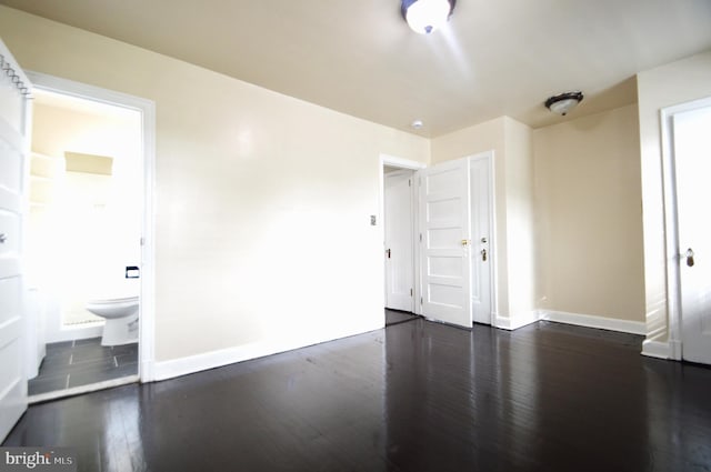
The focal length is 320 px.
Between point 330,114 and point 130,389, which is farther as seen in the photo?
point 330,114

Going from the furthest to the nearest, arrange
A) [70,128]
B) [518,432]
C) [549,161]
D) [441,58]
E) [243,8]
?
[549,161] > [70,128] > [441,58] > [243,8] > [518,432]

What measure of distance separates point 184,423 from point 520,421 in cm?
195

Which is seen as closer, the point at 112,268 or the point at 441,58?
the point at 441,58

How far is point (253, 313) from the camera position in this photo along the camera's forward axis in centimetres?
299

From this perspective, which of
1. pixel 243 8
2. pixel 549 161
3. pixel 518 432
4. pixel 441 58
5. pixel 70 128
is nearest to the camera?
pixel 518 432

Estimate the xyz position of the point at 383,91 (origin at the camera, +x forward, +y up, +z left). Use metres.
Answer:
(3.20, 1.45, -0.29)

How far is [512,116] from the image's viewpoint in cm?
388

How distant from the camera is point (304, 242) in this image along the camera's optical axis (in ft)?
11.0

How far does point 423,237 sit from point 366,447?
124 inches

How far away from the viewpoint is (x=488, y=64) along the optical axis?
8.98 feet

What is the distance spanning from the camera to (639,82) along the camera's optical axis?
2939 mm

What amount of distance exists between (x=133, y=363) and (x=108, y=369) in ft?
0.60

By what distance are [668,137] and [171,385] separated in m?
4.62

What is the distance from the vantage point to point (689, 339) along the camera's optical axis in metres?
2.69

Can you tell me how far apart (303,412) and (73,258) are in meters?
3.47

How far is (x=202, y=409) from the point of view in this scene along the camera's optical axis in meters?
2.03

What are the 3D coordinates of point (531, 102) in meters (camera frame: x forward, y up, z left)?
(3.50, 1.47, -1.94)

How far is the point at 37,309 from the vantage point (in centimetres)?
292

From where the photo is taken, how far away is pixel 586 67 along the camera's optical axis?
280cm

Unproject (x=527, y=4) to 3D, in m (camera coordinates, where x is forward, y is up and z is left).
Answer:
(2.05, 1.49, -1.11)

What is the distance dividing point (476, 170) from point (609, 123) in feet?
5.08
